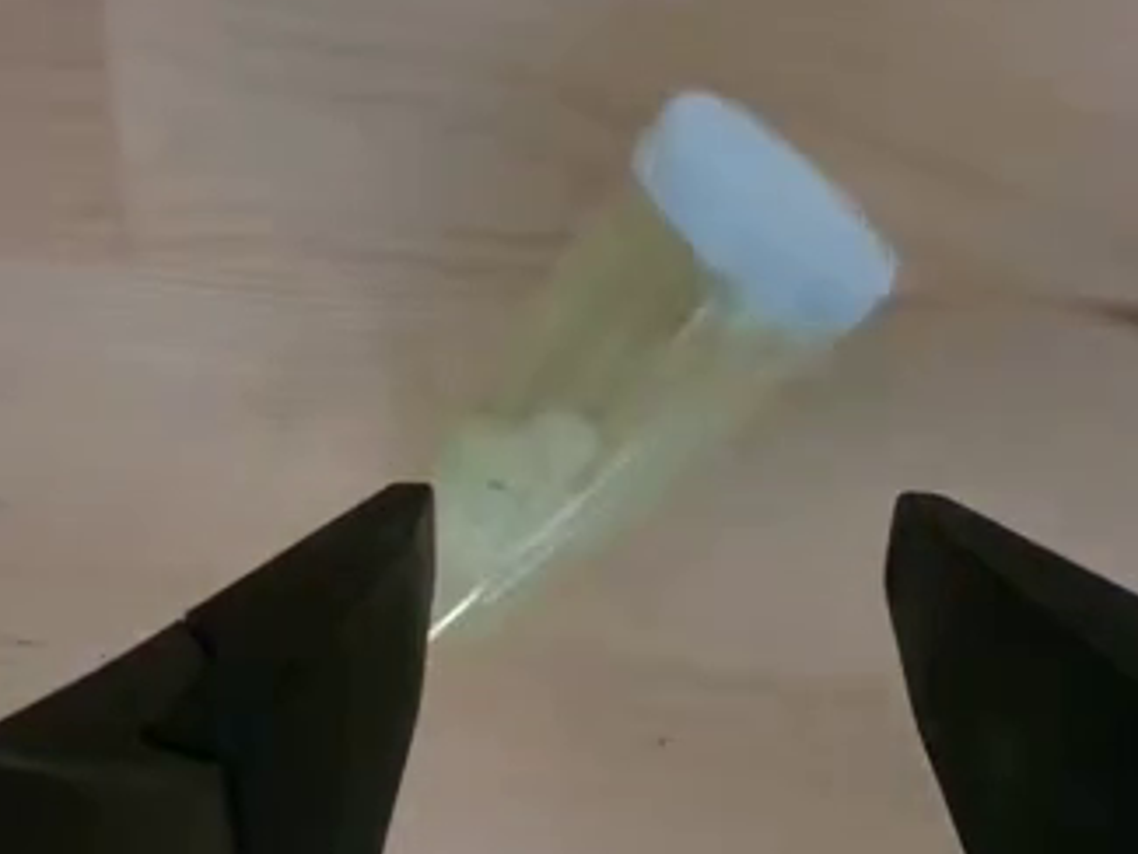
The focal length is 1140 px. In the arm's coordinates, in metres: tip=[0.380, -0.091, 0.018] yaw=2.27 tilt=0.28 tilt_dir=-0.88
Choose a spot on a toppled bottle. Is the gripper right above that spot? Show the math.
Toppled bottle: at (639, 355)
Spot straight below the gripper: (704, 456)
Offset right in the picture ≈ -0.007 m
Offset up in the picture ≈ 0.011 m
Picture right, in the arm's axes = (cos(yaw), sin(yaw)) = (cos(2.27), sin(2.27)) = (-0.644, 0.765)
Picture up, in the arm's axes = (-sin(yaw), cos(yaw)) = (-0.765, -0.644)
Move = offset right × picture right + offset up × picture up = -0.007 × (-0.644, 0.765) + 0.011 × (-0.765, -0.644) = (-0.004, -0.012) m
Target = tip + move = (0.380, -0.091) + (-0.004, -0.012) = (0.376, -0.103) m
Distance to move = √((-0.004)² + (-0.012)²) = 0.013 m
Lined up (within 0.02 m)? 0.013 < 0.02, so yes
